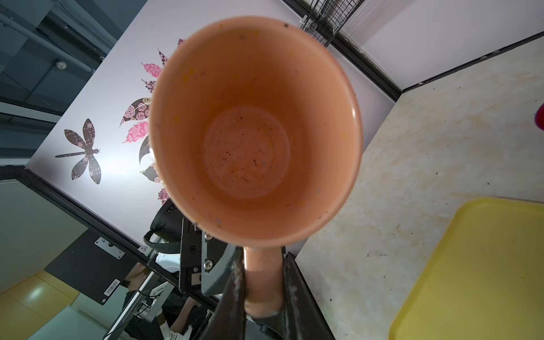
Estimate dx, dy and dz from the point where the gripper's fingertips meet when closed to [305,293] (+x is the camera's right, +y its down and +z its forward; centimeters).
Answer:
(1.6, -0.6, -2.5)

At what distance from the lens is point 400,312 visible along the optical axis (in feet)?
0.99

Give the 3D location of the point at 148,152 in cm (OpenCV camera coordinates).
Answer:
(-41.6, -3.1, 68.7)

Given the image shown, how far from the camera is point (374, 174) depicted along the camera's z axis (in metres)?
0.58

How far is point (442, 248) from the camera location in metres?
0.31

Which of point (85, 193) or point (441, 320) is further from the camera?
point (85, 193)

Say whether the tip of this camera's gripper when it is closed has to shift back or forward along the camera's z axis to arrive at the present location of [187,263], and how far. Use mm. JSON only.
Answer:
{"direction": "forward", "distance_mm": 76}

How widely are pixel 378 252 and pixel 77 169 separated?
3.092 feet

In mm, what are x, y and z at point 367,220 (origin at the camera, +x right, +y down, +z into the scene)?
(268, 142, 492)

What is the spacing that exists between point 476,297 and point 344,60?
749 mm

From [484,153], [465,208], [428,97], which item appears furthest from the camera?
[428,97]

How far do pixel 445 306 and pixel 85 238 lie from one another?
104.9 centimetres

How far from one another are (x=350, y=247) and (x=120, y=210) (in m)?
0.76

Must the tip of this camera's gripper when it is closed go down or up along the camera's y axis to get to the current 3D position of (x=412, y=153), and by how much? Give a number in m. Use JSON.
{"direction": "up", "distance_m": 0.069}

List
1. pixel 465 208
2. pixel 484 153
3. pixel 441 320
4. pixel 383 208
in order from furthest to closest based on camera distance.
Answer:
1. pixel 383 208
2. pixel 484 153
3. pixel 465 208
4. pixel 441 320

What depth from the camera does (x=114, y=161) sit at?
67.5 centimetres

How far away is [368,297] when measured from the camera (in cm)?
37.3

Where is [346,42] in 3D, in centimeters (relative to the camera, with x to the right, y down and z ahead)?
(32.0, -42.9, 73.3)

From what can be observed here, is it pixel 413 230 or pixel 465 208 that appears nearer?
pixel 465 208

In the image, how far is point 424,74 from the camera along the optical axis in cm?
64.5

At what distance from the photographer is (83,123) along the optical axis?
0.66m

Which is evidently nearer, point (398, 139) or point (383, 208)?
point (383, 208)

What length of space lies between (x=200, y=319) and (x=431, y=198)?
163.1 cm

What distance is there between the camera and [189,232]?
18.2 centimetres

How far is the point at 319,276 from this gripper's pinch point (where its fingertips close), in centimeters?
52.0

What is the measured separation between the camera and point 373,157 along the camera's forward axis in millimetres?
638

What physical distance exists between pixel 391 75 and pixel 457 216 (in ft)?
1.99
